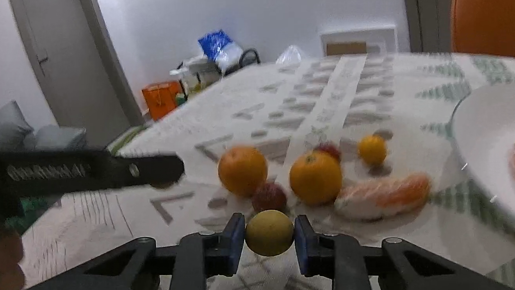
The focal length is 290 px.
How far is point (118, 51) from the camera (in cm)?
238.3
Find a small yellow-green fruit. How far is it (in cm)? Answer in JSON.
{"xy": [269, 232], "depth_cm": 11.9}
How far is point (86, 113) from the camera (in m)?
2.27
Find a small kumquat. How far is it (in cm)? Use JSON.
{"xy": [371, 149], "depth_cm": 22.4}
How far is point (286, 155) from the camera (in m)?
0.27
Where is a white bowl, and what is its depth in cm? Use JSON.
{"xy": [497, 126], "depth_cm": 19.4}
